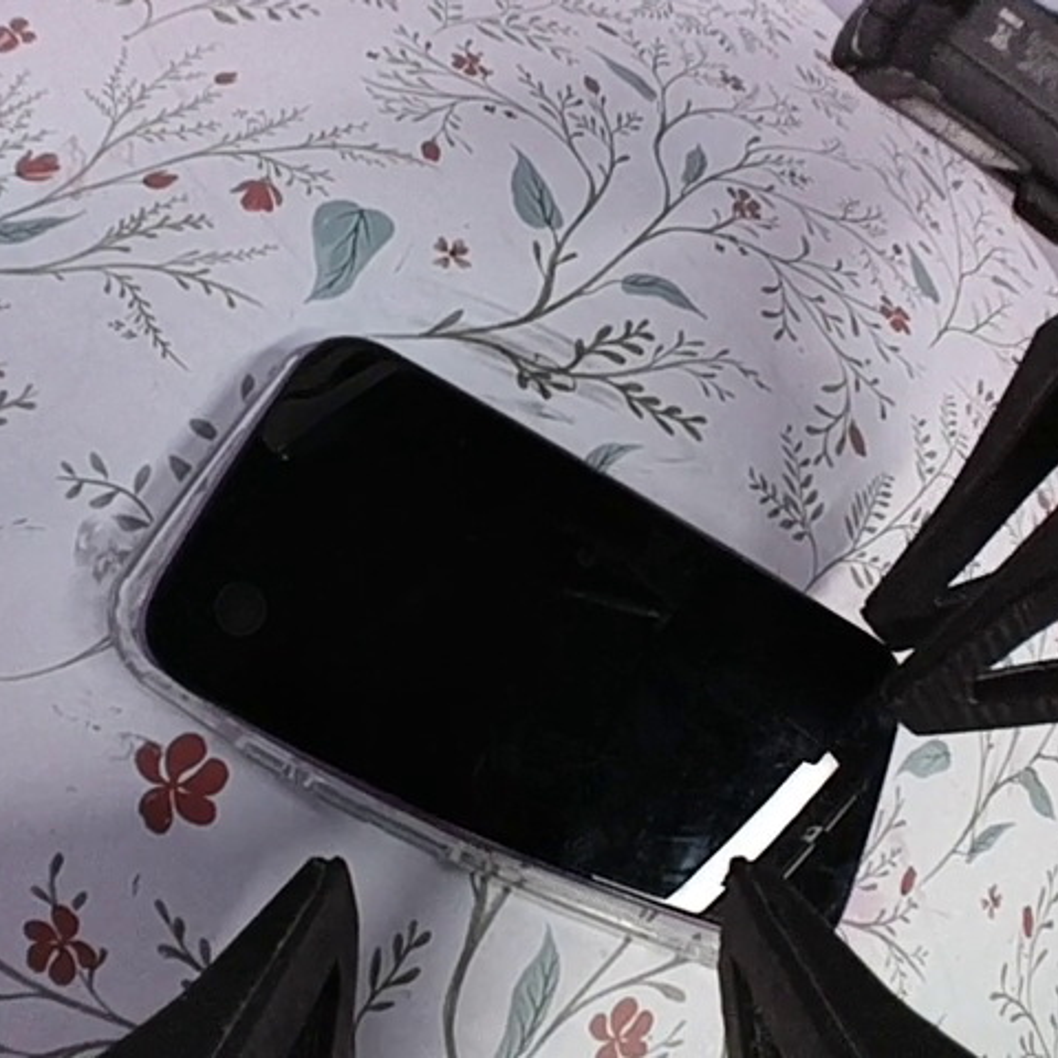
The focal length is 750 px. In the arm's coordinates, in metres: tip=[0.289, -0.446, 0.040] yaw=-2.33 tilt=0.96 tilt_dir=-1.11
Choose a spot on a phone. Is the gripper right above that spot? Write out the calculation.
Phone: pixel (406, 585)
Going straight down, the gripper lands at: (453, 884)
Gap right in the image ≈ -0.015 m
Gap up in the image ≈ 0.049 m
Image right, in the arm's axes = (cos(yaw), sin(yaw)) = (cos(-2.33), sin(-2.33)) = (-0.688, -0.725)
Image up, in the arm's axes = (-sin(yaw), cos(yaw)) = (0.725, -0.688)
Move = gap right · image right + gap up · image up = -0.015 · (-0.688, -0.725) + 0.049 · (0.725, -0.688) = (0.046, -0.023) m
Target = tip + move = (0.289, -0.446) + (0.046, -0.023) = (0.335, -0.469) m
Distance to move = √(0.046² + (-0.023)²) = 0.051 m
Lined up (within 0.02 m)? 0.051 ≥ 0.02, so no
